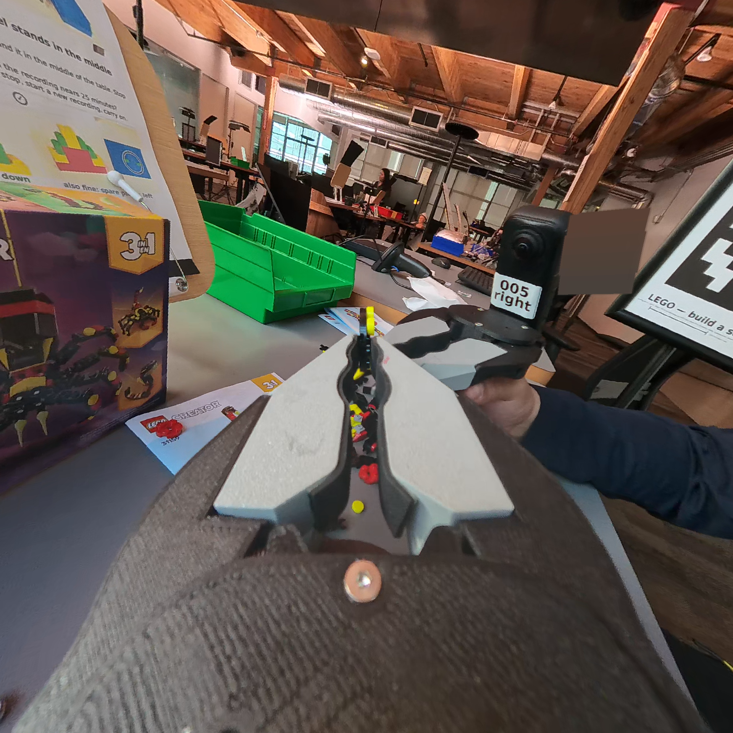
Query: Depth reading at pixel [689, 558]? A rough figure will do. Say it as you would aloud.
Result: One hundred thirty-six centimetres.
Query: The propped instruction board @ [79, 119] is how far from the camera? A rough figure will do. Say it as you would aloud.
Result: Twenty-three centimetres.
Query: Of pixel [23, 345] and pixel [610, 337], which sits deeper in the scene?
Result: Pixel [610, 337].
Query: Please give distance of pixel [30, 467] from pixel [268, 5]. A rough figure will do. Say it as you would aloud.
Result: Five hundred twenty-two centimetres.
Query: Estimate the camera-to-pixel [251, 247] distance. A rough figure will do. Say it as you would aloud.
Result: Thirty-eight centimetres.
